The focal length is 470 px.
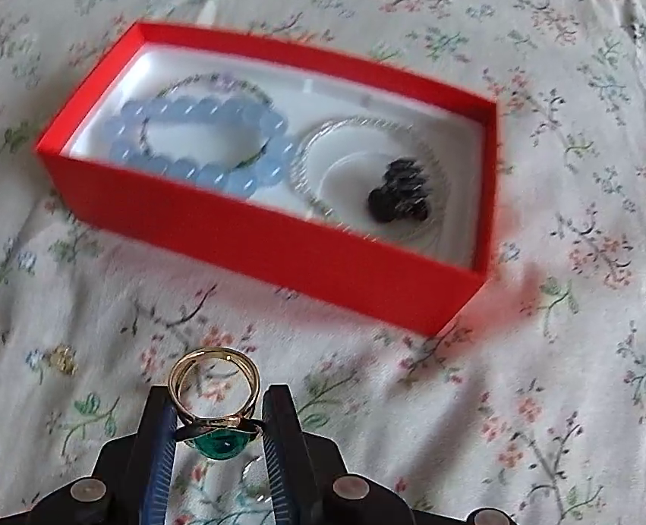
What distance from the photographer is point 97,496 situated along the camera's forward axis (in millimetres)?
68

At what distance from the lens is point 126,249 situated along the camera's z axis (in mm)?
201

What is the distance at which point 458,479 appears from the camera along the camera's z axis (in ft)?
0.556

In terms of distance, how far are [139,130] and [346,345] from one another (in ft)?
0.423

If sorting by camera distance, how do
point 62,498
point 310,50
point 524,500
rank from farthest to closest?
1. point 310,50
2. point 524,500
3. point 62,498

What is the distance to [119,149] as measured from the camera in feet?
0.591

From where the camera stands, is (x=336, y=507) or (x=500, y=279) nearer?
(x=336, y=507)

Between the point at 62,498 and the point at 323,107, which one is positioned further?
the point at 323,107

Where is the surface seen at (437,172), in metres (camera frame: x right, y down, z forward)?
(0.051, -0.039, 0.197)

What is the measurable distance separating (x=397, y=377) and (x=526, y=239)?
0.334ft

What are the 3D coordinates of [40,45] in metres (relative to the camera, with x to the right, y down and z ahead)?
(-0.191, -0.160, 0.262)

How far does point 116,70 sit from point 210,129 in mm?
61

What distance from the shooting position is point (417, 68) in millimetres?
271

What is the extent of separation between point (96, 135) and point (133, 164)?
2.8cm

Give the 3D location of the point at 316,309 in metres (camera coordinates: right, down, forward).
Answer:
(-0.003, 0.019, 0.196)

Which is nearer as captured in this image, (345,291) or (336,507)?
(336,507)

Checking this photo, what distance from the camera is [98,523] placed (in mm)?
64

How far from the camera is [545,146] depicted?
0.253m

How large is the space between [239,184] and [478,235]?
3.70 inches

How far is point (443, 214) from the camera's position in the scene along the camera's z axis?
188 millimetres

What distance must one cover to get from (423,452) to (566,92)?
0.249 m

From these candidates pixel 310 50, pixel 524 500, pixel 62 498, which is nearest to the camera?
pixel 62 498

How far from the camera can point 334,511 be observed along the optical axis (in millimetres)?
74
